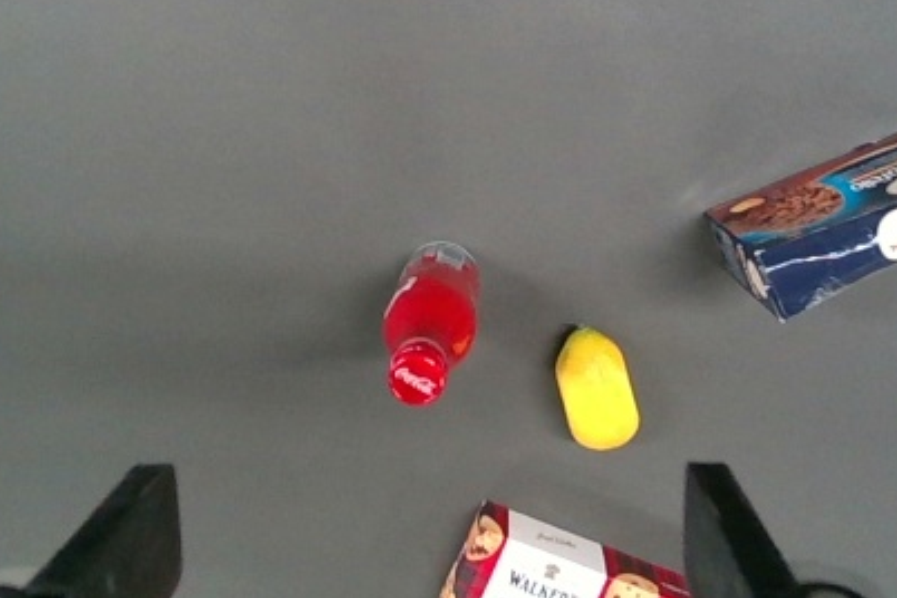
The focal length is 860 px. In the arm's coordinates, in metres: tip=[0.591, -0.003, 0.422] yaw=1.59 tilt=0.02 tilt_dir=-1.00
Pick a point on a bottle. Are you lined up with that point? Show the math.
Bottle: pixel (429, 322)
Spot straight below the gripper: (473, 175)
Error right in the image ≈ -0.022 m
Error up in the image ≈ -0.061 m
Image right, in the arm's axes = (cos(yaw), sin(yaw)) = (cos(1.59), sin(1.59)) = (-0.019, 1.000)
Image up, in the arm's axes = (-sin(yaw), cos(yaw)) = (-1.000, -0.019)
Move = error right × image right + error up × image up = -0.022 × (-0.019, 1.000) + (-0.061) × (-1.000, -0.019) = (0.061, -0.021) m
Target = tip + move = (0.591, -0.003) + (0.061, -0.021) = (0.652, -0.024) m
Distance to move = √(0.061² + (-0.021)²) = 0.065 m
Lined up (within 0.02 m)? 0.065 ≥ 0.02, so no
